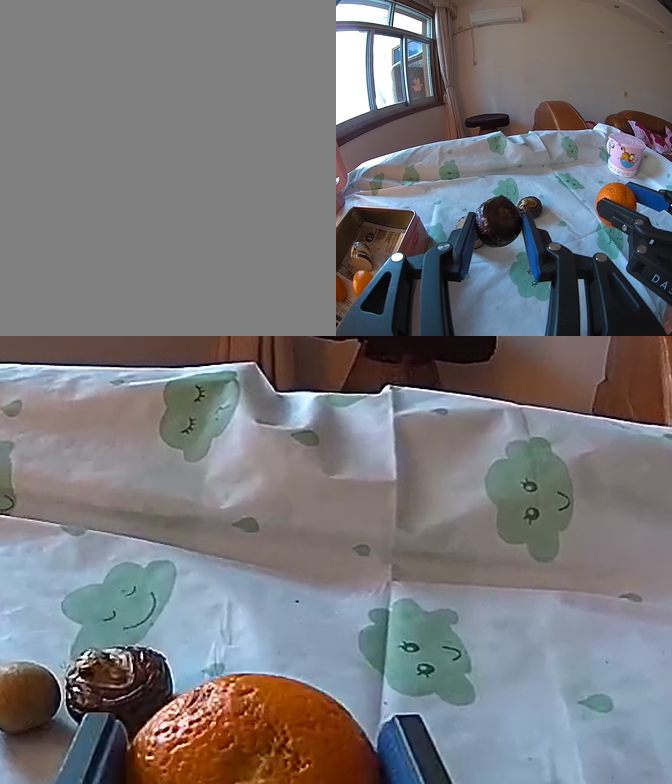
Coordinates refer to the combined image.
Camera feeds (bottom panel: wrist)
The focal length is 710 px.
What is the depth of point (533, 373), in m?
2.226
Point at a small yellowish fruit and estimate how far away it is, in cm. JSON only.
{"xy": [21, 696], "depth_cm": 22.3}
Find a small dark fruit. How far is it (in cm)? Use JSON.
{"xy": [119, 683], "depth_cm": 22.6}
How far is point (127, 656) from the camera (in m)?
0.237
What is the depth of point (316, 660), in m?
0.260
